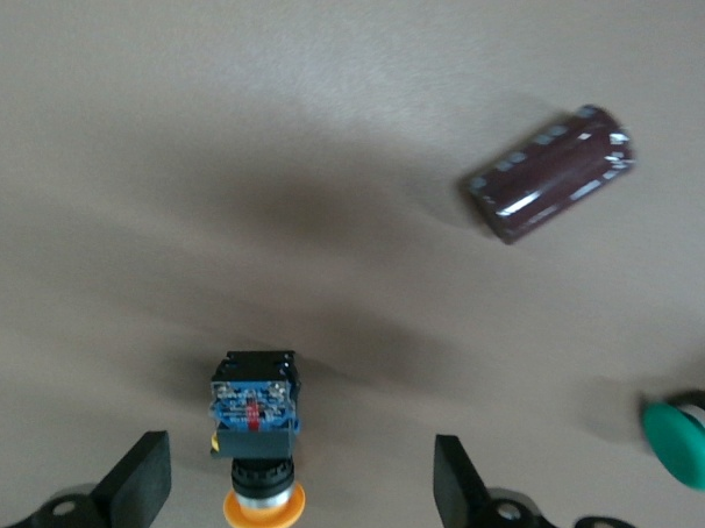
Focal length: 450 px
<question>How much distance separates the camera from the green-capped button? Tell me briefly.</question>
<answer>Around 8 inches.</answer>
<question>Determine if the green-capped button is positioned left of the end effector. (Y/N)</question>
<answer>N</answer>
